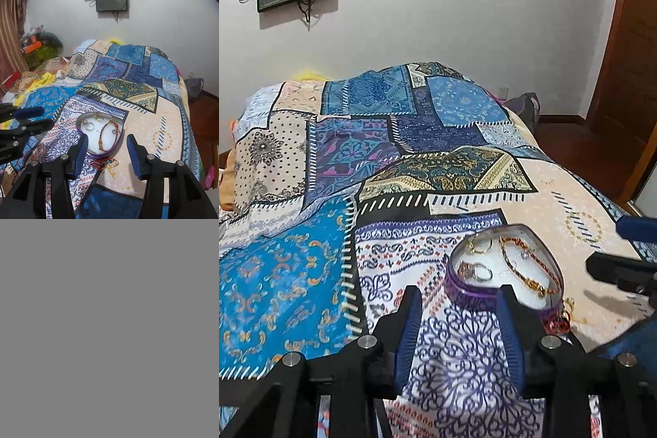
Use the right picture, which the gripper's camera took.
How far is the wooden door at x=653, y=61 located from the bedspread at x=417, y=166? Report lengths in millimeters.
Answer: 1886 mm
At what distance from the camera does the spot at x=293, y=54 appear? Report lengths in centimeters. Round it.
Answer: 100 cm
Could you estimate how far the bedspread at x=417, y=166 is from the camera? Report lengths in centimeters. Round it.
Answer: 34 cm
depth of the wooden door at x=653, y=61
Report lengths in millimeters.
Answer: 1025 mm
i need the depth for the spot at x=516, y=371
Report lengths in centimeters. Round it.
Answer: 7 cm
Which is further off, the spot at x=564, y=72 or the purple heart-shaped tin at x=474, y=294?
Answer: the spot at x=564, y=72
